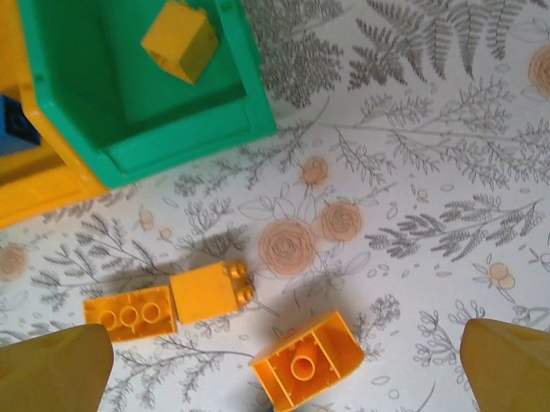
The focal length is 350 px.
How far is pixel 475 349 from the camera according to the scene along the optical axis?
87mm

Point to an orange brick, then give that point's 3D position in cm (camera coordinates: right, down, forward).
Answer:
(179, 40), at (-6.4, -11.2, 23.7)

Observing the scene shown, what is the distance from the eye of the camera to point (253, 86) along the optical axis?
0.202 m

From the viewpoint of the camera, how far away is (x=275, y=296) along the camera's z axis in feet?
0.794

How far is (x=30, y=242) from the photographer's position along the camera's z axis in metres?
0.280

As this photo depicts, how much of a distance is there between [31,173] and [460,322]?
33.2cm

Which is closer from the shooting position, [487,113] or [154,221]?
[487,113]

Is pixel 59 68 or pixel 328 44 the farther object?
pixel 328 44

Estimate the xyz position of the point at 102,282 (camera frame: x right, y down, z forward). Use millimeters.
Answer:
(-129, 58, 265)

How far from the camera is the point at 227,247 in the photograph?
0.252 m

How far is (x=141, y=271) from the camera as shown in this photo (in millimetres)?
261

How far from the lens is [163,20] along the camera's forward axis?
0.240 metres

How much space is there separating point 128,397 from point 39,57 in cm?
22.9

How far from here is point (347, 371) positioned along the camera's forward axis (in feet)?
0.624

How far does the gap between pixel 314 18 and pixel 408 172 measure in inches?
5.27

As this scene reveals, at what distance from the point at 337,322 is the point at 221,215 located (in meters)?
0.108

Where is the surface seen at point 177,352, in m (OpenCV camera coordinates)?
(-0.069, 0.104, 0.249)
